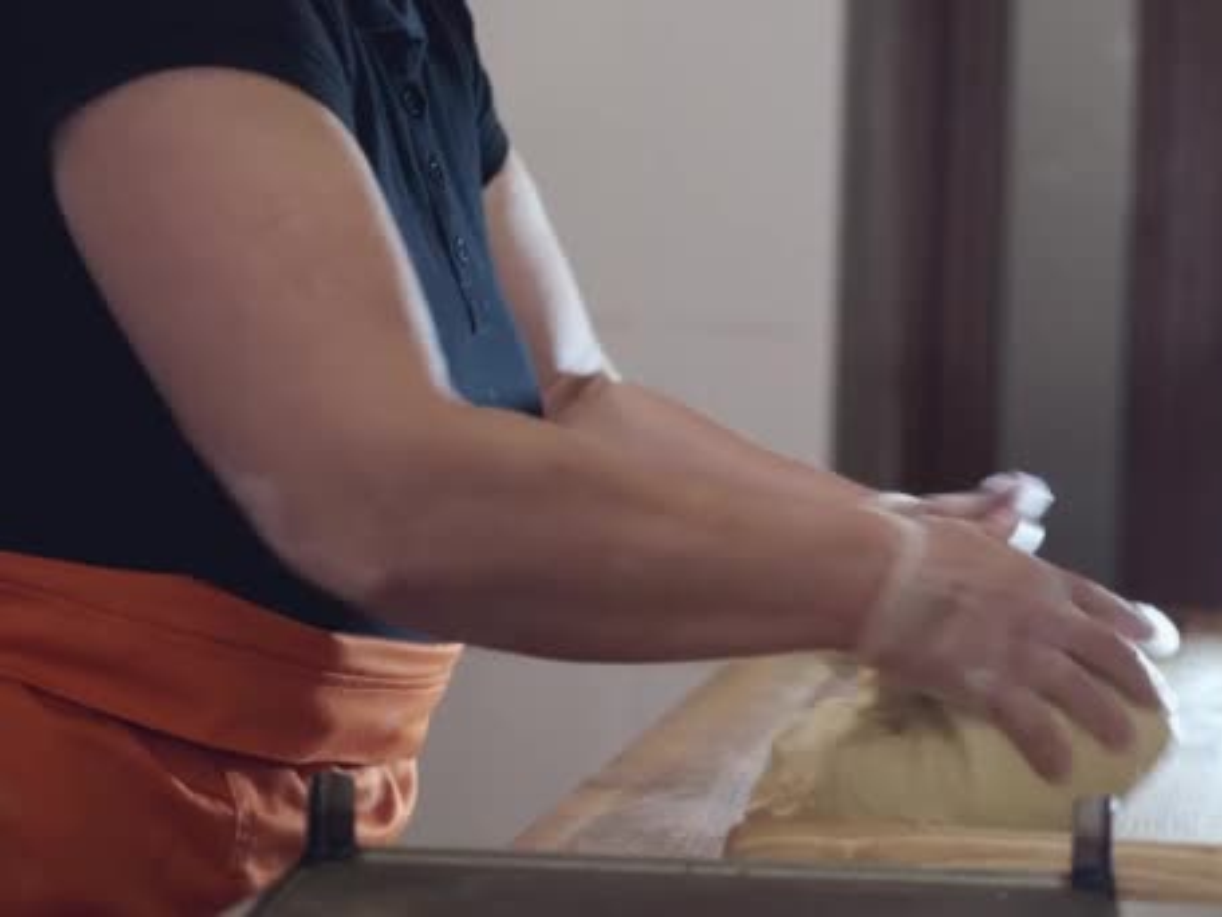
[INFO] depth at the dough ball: 5.8ft.
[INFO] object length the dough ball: 0.6ft.
